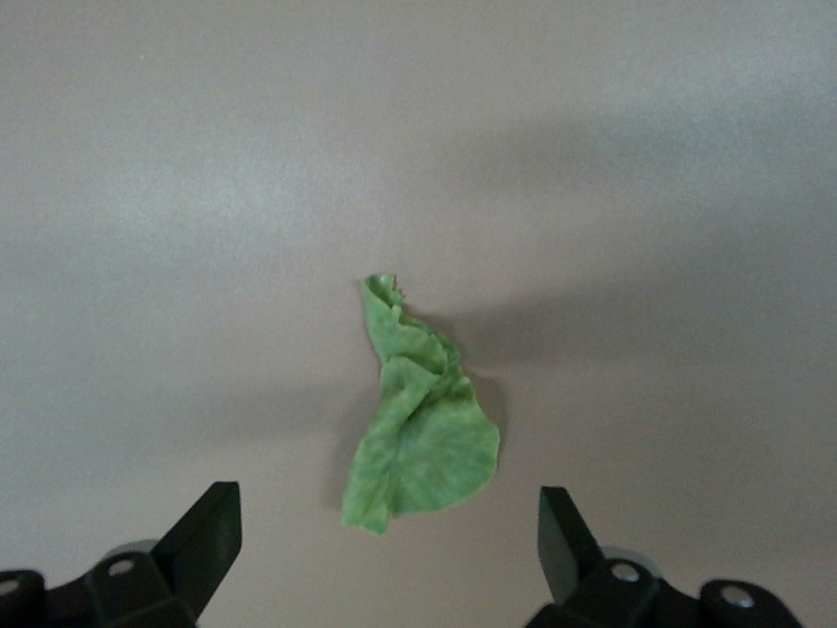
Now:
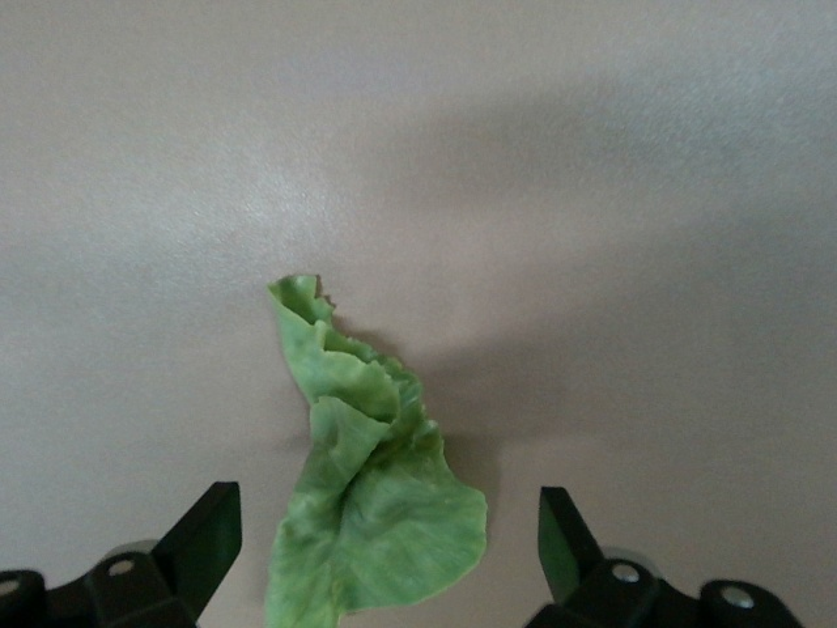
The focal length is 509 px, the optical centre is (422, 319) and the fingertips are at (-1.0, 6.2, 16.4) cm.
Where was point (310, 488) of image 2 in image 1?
[384, 417]
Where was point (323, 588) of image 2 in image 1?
[382, 492]
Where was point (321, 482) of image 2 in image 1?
[391, 413]
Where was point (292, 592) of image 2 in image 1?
[364, 490]
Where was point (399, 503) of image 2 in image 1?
[441, 431]
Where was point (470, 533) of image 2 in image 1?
[486, 458]
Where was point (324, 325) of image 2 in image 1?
[399, 309]
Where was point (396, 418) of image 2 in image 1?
[444, 373]
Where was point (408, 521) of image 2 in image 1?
[444, 448]
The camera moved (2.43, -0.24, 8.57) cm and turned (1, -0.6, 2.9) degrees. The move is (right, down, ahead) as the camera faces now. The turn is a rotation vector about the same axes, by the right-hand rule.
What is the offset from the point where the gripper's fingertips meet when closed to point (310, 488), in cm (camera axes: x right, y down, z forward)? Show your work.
Same point in image 1: (384, 417)
Lens distortion: small
Without the rotation = (384, 417) rotated by (-1, 0.6, -2.9) degrees = (394, 428)
Parallax in x = 394 - 310 = 84 px
Pixels from centre = 394 - 422 = -28 px
Depth = (focal length * move right - pixels from centre * move ahead) / parallax = (509 * 2.43 - (-28) * 8.57) / 84 = (1236.87 - (-239.96)) / 84 = 1476.83 / 84 = 17.6 cm
Right of the camera = (x - centre x) * depth / focal length = (310 - 422) * 17.6 / 509 = -3.9 cm
Down from the camera = (y - centre y) * depth / focal length = (488 - 319) * 17.6 / 509 = 5.8 cm
From the fingertips = (right, down, depth) - fingertips = (-3.9, 5.8, 17.6) - (-1.0, 6.2, 16.4) = (-2.9, -0.4, 1.2) cm
If I closed now, would that point be between the fingertips? maybe
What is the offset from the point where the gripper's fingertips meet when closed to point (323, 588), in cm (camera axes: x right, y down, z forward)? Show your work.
Same point in image 1: (382, 492)
Lens distortion: small
Without the rotation = (382, 492) rotated by (-1, 0.6, -2.9) degrees = (396, 504)
Parallax in y = 504 - 588 = -84 px
Pixels from centre = 504 - 319 = 185 px
Depth = (focal length * move down - pixels from centre * move ahead) / parallax = (509 * (-0.24) - 185 * 8.57) / (-84) = (-122.16 - 1585.45) / (-84) = -1707.61 / (-84) = 20.3 cm
Right of the camera = (x - centre x) * depth / focal length = (323 - 422) * 20.3 / 509 = -3.9 cm
Down from the camera = (y - centre y) * depth / focal length = (588 - 319) * 20.3 / 509 = 10.7 cm
From the fingertips = (right, down, depth) - fingertips = (-3.9, 10.7, 20.3) - (-1.0, 6.2, 16.4) = (-2.9, 4.5, 3.9) cm
If I closed now, would that point be between the fingertips? no
